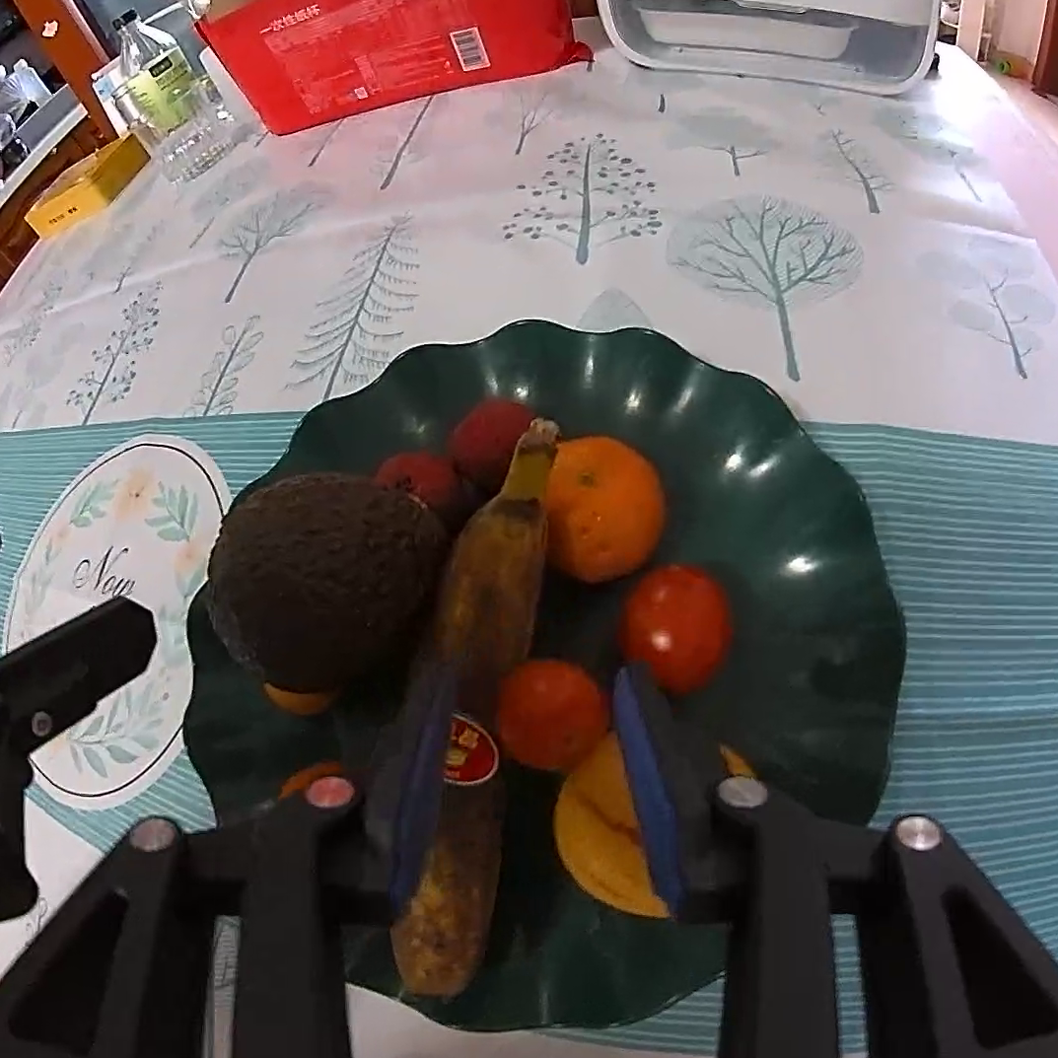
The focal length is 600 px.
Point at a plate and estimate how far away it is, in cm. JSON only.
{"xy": [827, 532], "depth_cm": 17.2}
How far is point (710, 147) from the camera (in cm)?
30.0
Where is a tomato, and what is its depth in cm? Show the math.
Position in the image: (550, 708)
Edges: (545, 771), (563, 661)
Apparent size = √((563 − 545)² + (771 − 661)²) = 111 px
True size ≈ 2.9 cm
Depth = focal length × true size ÷ apparent size = 600 × 2.9 ÷ 111 = 15.7 cm
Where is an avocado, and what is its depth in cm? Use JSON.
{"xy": [323, 572], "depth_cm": 14.5}
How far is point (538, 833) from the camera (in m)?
0.163
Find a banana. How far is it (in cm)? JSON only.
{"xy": [479, 633], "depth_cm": 15.6}
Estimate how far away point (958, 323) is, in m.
0.218
